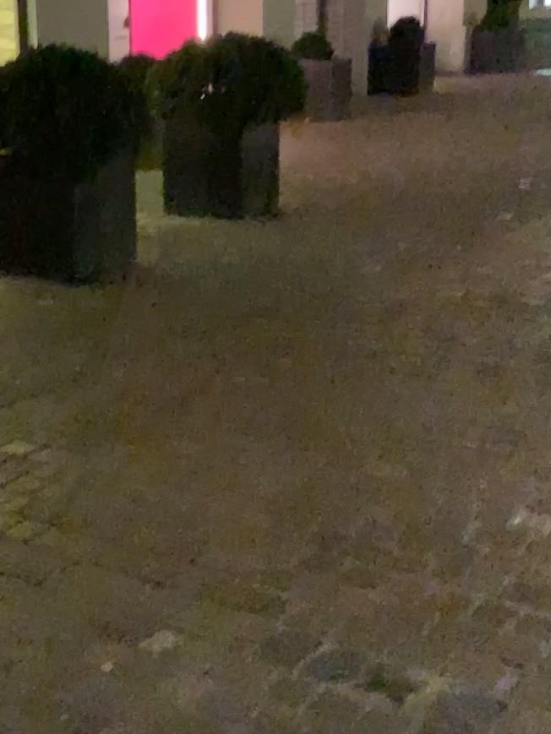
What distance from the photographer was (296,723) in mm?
2513

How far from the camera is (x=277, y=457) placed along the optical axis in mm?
3868

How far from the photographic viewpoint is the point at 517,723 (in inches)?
99.9

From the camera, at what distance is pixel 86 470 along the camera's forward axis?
3.79m

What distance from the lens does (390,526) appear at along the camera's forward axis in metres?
3.39
